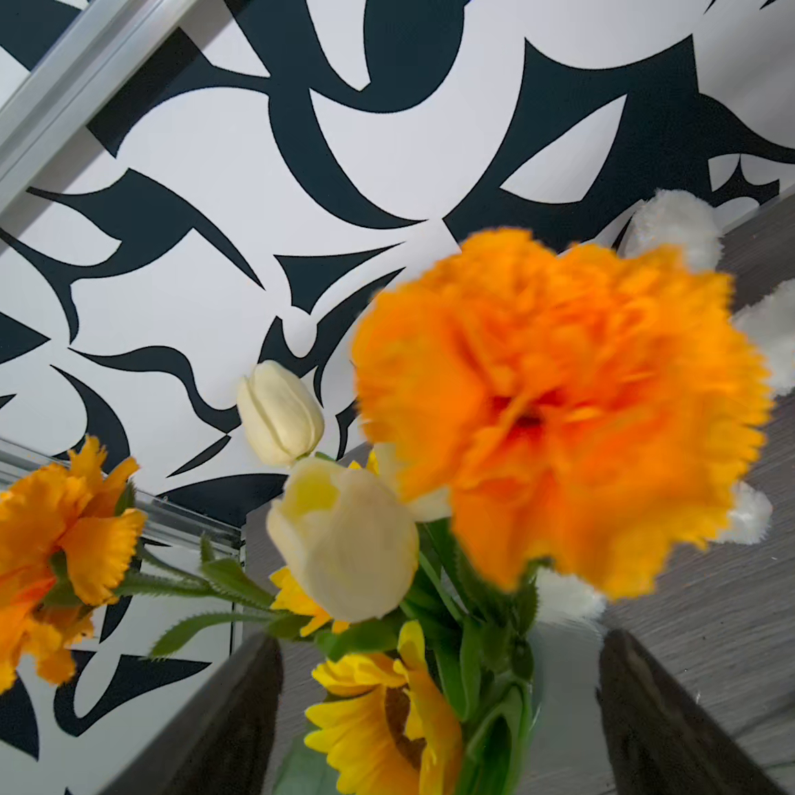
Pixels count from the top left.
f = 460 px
Right now, the orange flower at (559, 407) is 2.2 inches from the gripper tips.
